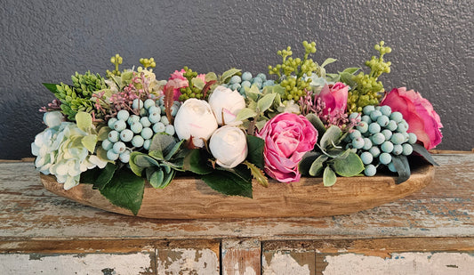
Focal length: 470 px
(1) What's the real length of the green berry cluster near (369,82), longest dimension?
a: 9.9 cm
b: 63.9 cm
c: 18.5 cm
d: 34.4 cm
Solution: a
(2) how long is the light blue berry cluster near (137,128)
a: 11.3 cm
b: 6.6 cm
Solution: a
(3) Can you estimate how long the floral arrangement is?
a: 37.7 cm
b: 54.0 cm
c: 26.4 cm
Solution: b
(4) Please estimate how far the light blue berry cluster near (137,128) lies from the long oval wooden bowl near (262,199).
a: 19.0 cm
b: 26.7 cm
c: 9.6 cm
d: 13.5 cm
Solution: a
